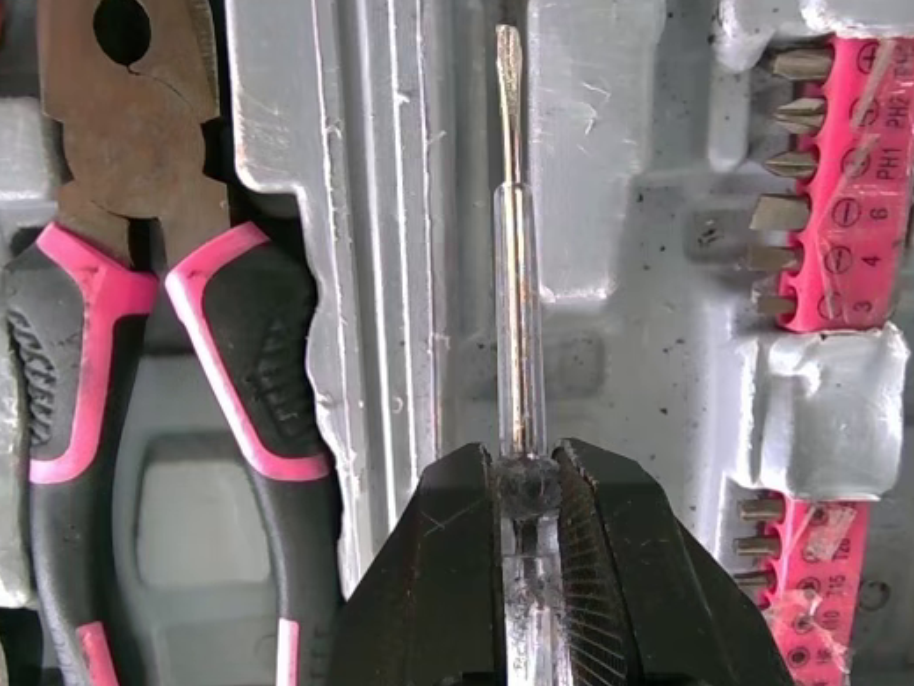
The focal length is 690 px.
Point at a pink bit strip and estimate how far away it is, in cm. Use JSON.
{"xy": [116, 292], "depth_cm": 10.8}
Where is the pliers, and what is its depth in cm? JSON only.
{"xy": [132, 113], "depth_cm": 10.4}
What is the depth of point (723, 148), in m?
0.116
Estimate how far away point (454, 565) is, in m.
0.070
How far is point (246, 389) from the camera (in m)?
0.113
